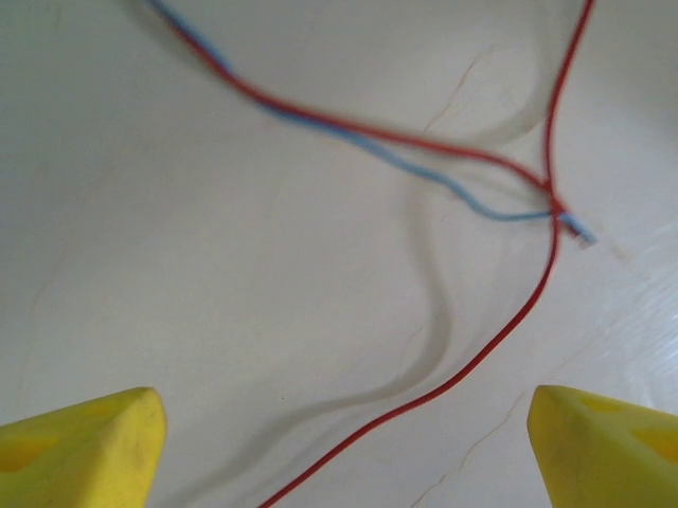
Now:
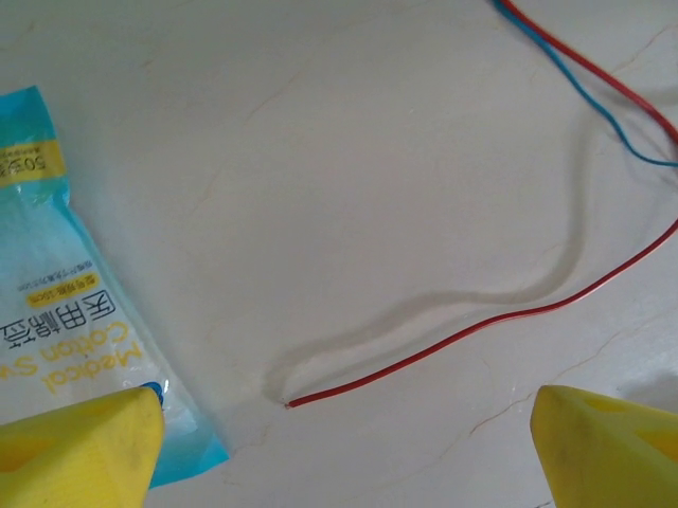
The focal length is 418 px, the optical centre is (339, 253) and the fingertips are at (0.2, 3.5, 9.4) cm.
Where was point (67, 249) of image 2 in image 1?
out of view
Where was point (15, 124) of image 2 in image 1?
out of view
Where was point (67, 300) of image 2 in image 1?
out of view
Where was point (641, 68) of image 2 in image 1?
[460, 112]
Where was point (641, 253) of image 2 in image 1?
[524, 309]
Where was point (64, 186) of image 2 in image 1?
out of view
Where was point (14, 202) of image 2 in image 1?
out of view
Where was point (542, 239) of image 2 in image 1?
[403, 326]
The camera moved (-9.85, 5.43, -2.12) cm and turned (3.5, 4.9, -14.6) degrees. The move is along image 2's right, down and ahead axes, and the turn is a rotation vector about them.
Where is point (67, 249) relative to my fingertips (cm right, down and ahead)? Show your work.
Match in image 1: out of view, so can't triangulate
Depth by eye ≈ 15.9 cm
Right of the camera ≈ -10.5 cm
Down from the camera ≈ -0.2 cm
From the fingertips = (right, down, depth) − fingertips = (-10.5, -0.2, 15.9) − (0.2, 3.5, 9.4) = (-10.7, -3.7, 6.5) cm
Between the fingers? no
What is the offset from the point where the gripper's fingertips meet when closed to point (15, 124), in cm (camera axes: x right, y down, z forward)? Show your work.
Match in image 1: out of view, so can't triangulate
Depth by eye ≈ 14.9 cm
Right of the camera ≈ -11.7 cm
Down from the camera ≈ -4.7 cm
From the fingertips = (right, down, depth) − fingertips = (-11.7, -4.7, 14.9) − (0.2, 3.5, 9.4) = (-11.9, -8.2, 5.5) cm
Between the fingers? no
